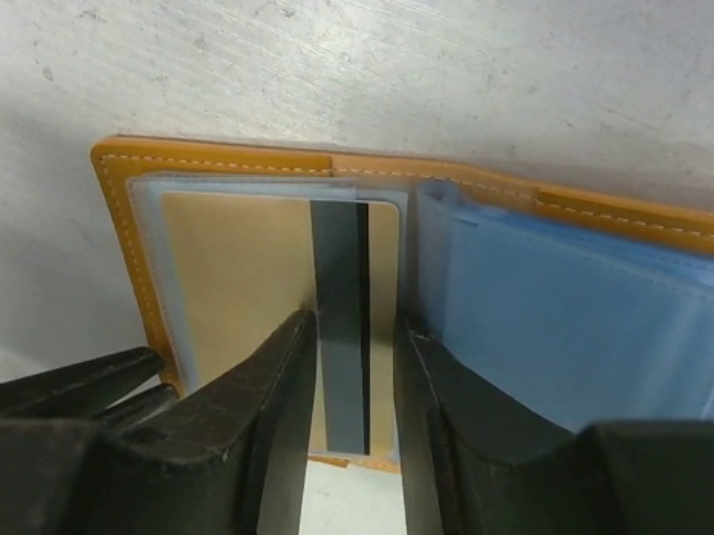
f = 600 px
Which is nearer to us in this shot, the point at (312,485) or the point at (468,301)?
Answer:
the point at (468,301)
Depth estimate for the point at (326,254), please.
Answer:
~13.9 cm
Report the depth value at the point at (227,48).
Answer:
~12.0 cm
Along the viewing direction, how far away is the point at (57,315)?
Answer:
~18.4 cm
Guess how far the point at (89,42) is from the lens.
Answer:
~12.7 cm
